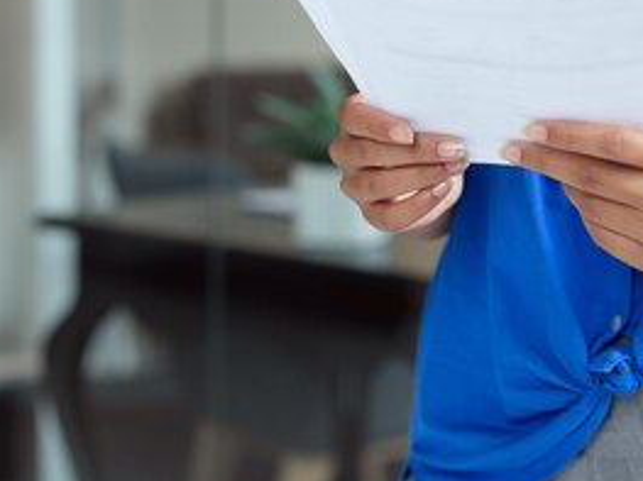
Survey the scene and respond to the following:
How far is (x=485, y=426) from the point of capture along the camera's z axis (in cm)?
116

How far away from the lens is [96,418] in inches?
108

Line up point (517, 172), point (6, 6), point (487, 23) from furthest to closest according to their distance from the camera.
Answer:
point (6, 6)
point (517, 172)
point (487, 23)

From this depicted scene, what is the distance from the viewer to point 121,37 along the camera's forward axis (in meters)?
2.62

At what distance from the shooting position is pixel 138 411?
8.66 feet

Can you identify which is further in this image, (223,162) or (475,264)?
(223,162)

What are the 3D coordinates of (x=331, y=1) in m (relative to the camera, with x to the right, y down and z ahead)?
(0.01, -0.13, 0.96)

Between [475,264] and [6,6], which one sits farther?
[6,6]

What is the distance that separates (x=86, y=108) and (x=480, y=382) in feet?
5.45

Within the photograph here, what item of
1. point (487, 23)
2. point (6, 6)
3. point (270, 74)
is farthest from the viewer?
point (6, 6)

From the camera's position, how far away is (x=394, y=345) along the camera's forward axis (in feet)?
7.37

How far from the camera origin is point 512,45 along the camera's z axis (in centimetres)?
90

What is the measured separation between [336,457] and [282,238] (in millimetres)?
307

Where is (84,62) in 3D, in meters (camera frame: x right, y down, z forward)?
(-0.36, -0.27, 2.70)

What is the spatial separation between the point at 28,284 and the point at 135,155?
1.22ft

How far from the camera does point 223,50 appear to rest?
2.42m

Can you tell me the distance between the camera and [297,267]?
2.39 m

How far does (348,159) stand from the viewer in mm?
1094

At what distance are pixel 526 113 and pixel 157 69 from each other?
166 cm

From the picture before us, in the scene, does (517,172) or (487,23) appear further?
(517,172)

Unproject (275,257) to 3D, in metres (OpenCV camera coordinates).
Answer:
(-0.06, 0.02, 2.42)

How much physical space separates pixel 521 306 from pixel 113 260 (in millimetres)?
1659

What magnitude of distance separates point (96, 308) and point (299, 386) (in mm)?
482
